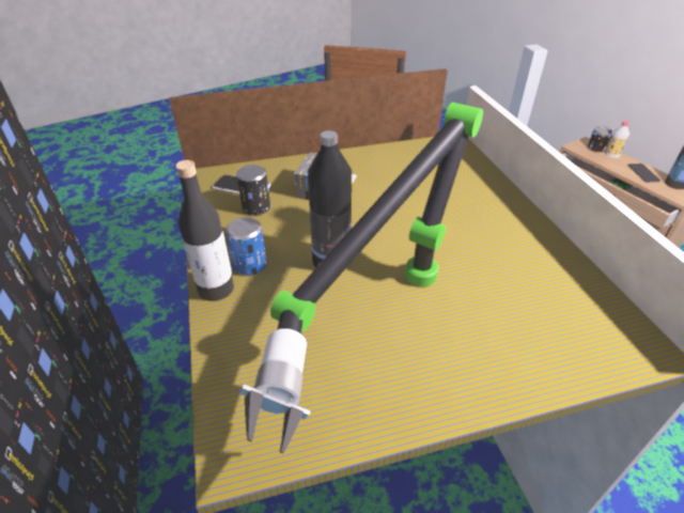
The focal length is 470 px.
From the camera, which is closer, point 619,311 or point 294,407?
point 294,407

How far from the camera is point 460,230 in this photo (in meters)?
1.16

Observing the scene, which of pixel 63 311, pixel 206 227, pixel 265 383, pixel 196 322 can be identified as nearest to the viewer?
pixel 265 383

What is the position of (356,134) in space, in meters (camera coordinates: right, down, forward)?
(0.051, -0.436, 1.686)

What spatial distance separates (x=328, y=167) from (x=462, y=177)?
58.8cm

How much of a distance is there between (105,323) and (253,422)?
3.803 feet

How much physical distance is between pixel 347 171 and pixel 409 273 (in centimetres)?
25.7

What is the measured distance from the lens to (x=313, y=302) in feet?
2.64

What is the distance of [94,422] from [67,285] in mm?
388

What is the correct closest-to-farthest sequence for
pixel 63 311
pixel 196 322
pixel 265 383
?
pixel 265 383, pixel 196 322, pixel 63 311

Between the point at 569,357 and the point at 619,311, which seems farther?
the point at 619,311

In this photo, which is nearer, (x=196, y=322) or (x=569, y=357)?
(x=569, y=357)

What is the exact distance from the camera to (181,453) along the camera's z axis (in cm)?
168.4

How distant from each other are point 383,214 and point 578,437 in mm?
874

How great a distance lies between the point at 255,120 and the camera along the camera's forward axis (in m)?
1.55

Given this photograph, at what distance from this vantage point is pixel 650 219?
6.814ft

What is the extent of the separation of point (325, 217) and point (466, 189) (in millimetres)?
524

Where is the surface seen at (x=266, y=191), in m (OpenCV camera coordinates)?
(-0.188, -0.162, 1.183)

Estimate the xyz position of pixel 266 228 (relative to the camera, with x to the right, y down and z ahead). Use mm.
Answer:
(-186, -70, 1170)

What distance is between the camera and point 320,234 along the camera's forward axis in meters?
0.98

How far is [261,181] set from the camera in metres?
1.15

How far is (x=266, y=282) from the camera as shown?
1.03 m

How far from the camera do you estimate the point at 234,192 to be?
1.28 meters
